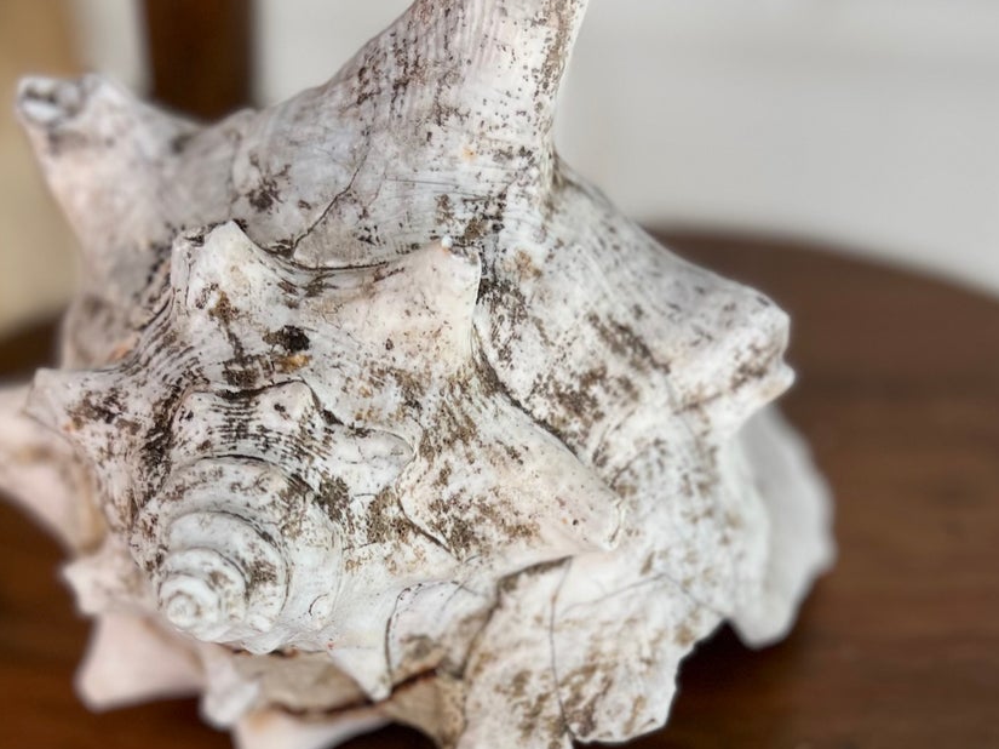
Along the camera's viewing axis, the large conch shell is 52 cm out.
